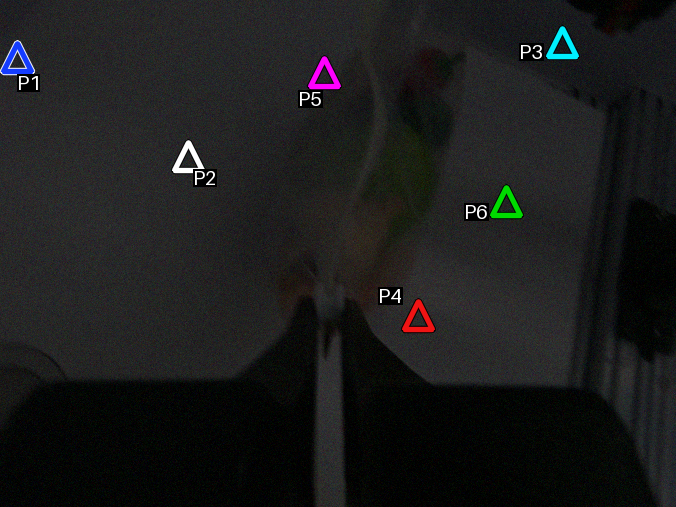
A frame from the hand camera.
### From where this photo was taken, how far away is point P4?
43.1 cm.

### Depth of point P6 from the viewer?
50.7 cm.

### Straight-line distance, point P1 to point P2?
20.9 cm.

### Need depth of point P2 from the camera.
43.6 cm.

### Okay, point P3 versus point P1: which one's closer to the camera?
Point P1.

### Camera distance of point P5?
51.4 cm.

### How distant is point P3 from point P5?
37.4 cm.

